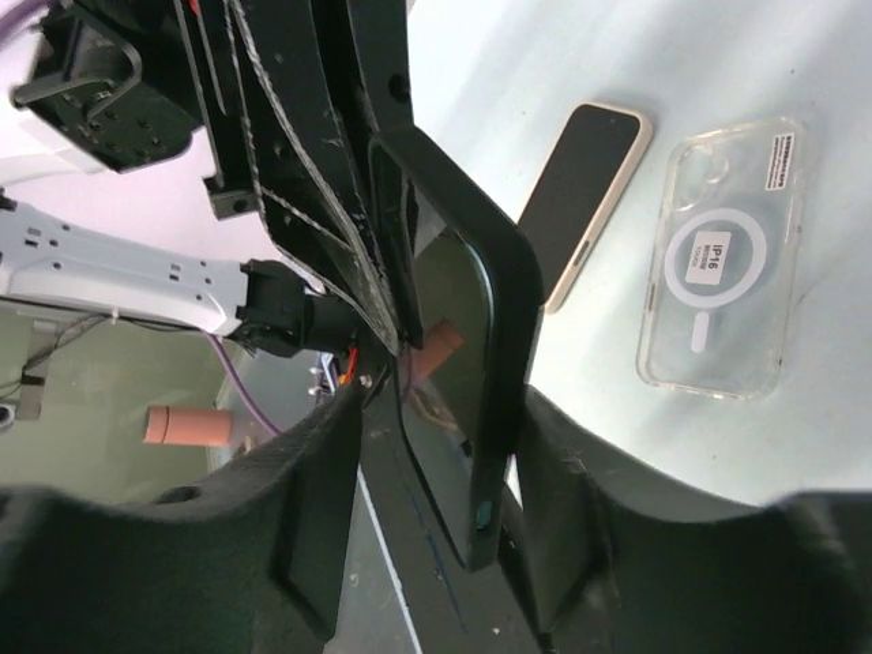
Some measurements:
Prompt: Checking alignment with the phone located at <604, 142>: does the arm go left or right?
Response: Right.

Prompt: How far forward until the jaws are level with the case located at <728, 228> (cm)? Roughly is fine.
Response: ~14 cm.

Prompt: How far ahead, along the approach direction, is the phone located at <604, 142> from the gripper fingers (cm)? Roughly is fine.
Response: ~25 cm.

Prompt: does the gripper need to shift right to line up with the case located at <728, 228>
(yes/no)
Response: Yes.

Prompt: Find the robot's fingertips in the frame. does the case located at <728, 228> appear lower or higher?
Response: Higher.

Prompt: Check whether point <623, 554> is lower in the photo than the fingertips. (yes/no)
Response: Yes.

